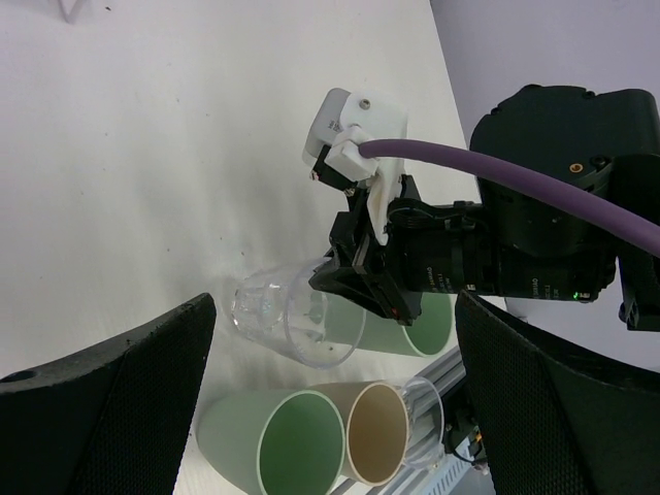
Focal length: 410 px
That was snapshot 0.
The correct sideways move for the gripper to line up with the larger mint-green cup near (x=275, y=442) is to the left.
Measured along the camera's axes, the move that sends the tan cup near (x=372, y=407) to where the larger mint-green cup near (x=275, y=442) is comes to 83 mm to the left, 17 mm down and 31 mm back.
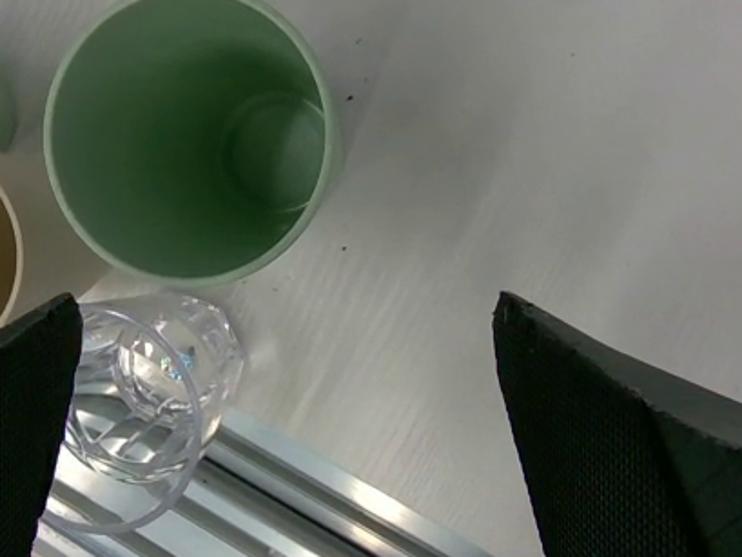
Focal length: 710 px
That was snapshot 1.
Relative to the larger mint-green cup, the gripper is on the right.
